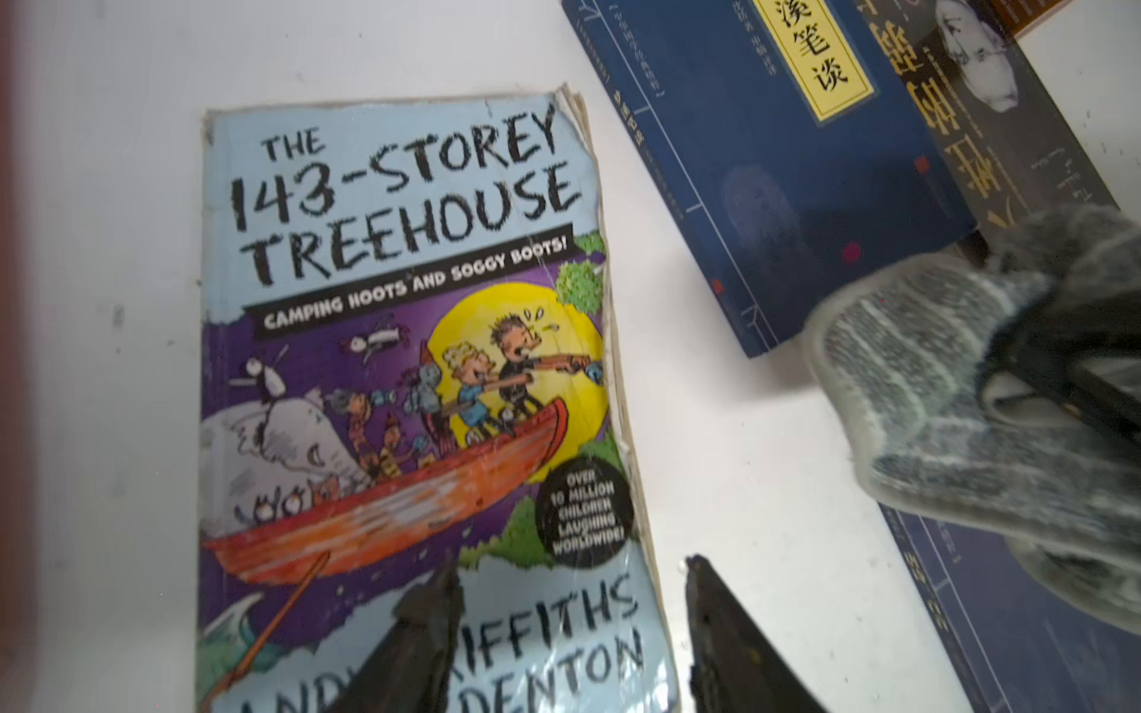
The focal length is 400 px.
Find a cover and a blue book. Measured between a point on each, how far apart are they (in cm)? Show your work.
Cover: pixel (413, 397), depth: about 12.8 cm
Blue book: pixel (790, 152), depth: about 18.5 cm
Gap across the image: about 18.3 cm
Depth gap = 18.5 - 12.8 = 5.7 cm
Total distance = sqrt(gap across the image^2 + depth gap^2) = sqrt(18.3^2 + 5.7^2) = 19.2 cm
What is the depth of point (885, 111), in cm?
20.0
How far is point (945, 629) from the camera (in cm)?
17.5
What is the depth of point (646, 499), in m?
0.16
